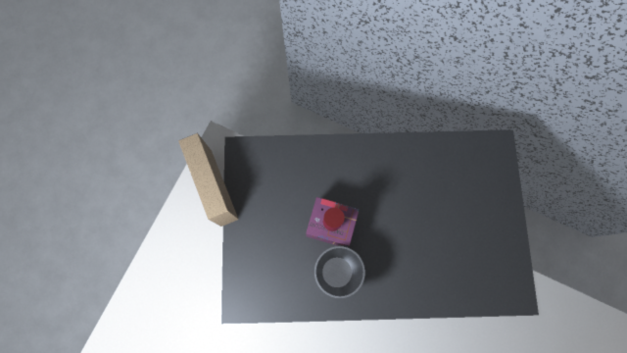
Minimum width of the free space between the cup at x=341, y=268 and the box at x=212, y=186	176 mm
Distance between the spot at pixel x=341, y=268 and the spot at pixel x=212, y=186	292 mm
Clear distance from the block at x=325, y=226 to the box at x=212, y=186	140 mm
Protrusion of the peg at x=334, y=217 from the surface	58 mm
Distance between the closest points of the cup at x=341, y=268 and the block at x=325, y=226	7 mm
